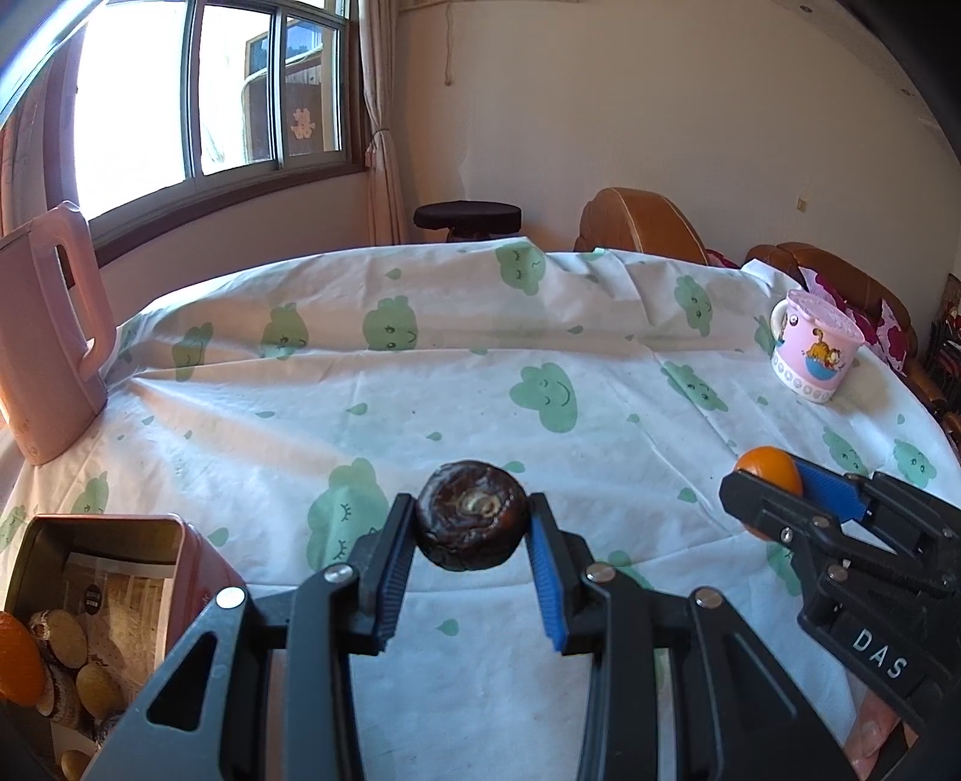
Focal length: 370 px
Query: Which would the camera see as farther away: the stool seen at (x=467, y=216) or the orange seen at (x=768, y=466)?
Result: stool
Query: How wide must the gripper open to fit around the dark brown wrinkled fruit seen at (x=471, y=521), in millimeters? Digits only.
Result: 35
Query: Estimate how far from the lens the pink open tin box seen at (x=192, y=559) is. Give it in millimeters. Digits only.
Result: 99
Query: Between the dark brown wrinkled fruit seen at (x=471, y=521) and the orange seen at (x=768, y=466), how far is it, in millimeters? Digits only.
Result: 117
